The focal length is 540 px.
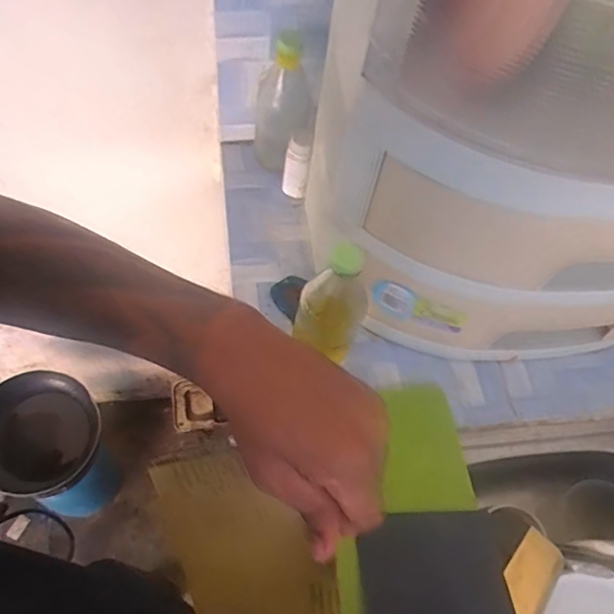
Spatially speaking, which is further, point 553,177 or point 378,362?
point 378,362

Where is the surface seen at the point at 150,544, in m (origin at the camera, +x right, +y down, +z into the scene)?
(-0.409, 0.623, 1.340)

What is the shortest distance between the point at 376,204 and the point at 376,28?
0.15 m

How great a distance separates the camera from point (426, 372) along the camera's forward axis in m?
0.62

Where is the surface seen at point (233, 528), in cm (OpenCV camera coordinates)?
(-4.6, 13.9, 32.4)

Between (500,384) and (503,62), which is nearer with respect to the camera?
(503,62)

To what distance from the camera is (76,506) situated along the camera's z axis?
1186mm

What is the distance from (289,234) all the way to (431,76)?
32.1 centimetres

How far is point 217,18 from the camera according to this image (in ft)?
1.99

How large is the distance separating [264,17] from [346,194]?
0.25m

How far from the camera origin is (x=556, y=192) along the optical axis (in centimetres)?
43.1

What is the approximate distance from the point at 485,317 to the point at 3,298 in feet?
1.43

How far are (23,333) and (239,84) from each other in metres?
0.77

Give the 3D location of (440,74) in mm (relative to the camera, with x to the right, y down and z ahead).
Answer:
(93, -164, 403)

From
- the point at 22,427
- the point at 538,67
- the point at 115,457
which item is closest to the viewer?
the point at 538,67

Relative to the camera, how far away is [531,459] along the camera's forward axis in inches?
23.77

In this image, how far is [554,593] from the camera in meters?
0.52

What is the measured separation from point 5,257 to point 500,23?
0.34m

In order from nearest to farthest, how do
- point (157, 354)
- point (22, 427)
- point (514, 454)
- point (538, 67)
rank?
point (157, 354), point (538, 67), point (514, 454), point (22, 427)

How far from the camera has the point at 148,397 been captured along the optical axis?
1.49 m

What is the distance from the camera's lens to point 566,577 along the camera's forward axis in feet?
1.72

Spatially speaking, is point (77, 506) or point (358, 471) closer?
point (358, 471)

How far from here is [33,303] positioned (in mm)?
309
